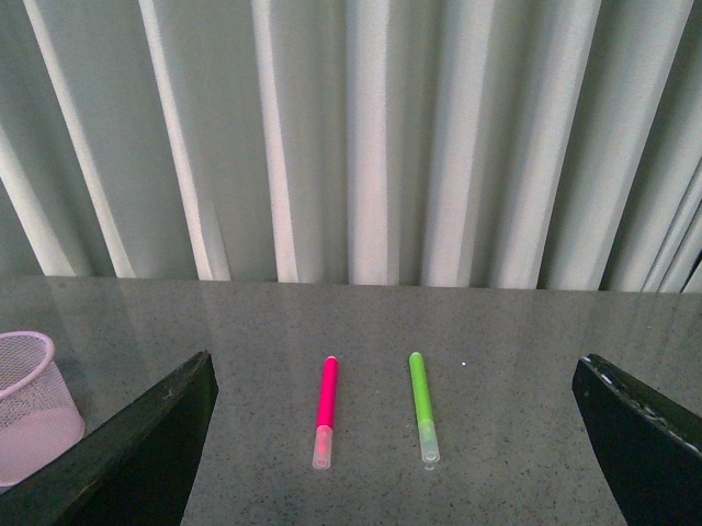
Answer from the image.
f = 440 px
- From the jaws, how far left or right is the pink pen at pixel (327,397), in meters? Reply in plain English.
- The left/right displacement of the pink pen at pixel (327,397) relative to the tool tip is 0.033 meters left.
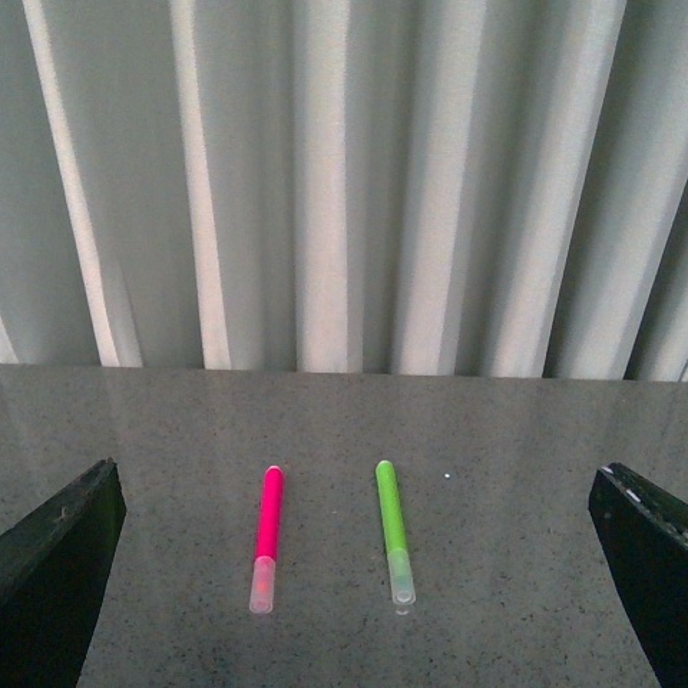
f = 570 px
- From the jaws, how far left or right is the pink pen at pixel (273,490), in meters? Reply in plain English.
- The left/right displacement of the pink pen at pixel (273,490) relative to the tool tip is 0.031 meters left.
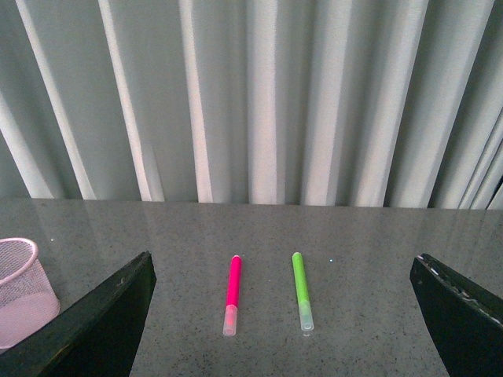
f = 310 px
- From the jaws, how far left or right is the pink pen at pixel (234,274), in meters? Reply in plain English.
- The left/right displacement of the pink pen at pixel (234,274) relative to the tool tip is 0.034 meters left.
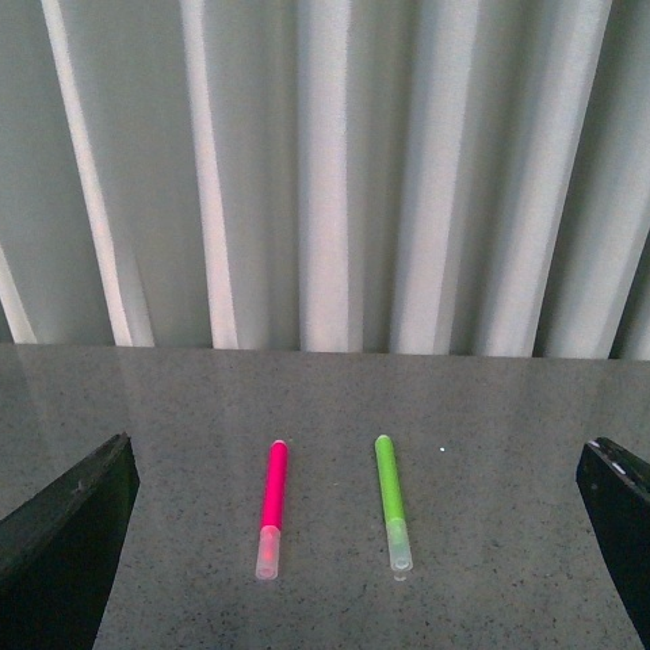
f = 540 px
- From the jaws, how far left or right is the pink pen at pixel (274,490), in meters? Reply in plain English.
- The left/right displacement of the pink pen at pixel (274,490) relative to the tool tip is 0.033 meters left.
